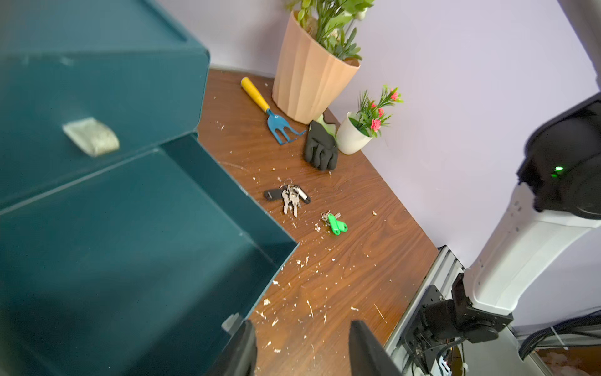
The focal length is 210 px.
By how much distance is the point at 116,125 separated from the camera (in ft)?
0.443

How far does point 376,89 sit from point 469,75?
22.6cm

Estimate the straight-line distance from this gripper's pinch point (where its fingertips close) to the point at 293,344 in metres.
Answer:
0.245

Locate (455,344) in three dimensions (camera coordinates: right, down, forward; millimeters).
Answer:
(285, 241, 387)

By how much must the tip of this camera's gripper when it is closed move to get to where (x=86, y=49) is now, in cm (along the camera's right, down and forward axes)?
(-10.4, -12.1, 0.7)

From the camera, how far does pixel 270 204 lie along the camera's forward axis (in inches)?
16.00

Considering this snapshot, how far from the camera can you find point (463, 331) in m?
0.352

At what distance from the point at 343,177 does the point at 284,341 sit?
40.1 centimetres

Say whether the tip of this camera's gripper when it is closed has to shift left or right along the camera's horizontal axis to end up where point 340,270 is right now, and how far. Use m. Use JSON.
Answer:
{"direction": "right", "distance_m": 0.077}

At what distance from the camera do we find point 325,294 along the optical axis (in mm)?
366

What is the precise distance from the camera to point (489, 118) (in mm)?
516

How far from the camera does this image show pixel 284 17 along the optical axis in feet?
1.831

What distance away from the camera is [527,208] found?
0.235m

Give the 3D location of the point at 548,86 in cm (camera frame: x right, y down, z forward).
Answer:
(52.5, -23.5, 44.8)

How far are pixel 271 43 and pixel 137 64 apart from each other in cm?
58.8

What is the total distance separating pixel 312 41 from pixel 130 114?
419 millimetres

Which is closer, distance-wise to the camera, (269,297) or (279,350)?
(279,350)

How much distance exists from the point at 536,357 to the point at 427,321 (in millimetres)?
475

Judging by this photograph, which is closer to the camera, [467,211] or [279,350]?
[279,350]

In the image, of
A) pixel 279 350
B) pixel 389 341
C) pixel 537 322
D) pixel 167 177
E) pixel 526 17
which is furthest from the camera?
pixel 537 322

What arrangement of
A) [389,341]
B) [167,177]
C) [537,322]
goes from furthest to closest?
[537,322] → [389,341] → [167,177]

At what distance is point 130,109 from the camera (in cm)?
13.6

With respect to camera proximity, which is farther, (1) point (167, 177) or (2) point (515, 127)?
(2) point (515, 127)

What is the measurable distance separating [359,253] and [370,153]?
0.388 metres

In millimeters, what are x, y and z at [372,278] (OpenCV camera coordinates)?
(149, 146, 442)

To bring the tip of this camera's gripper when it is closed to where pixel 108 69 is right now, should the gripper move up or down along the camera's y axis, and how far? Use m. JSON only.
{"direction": "up", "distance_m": 0.118}

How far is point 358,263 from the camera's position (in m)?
0.444
